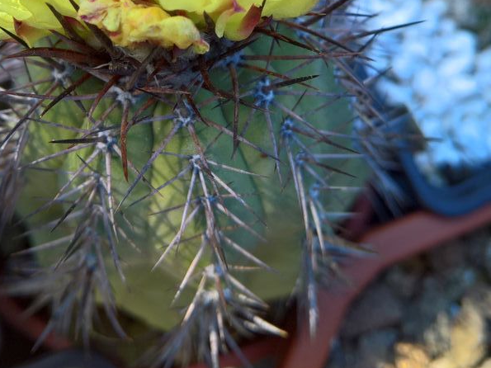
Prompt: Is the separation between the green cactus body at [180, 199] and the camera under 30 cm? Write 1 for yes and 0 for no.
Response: 1

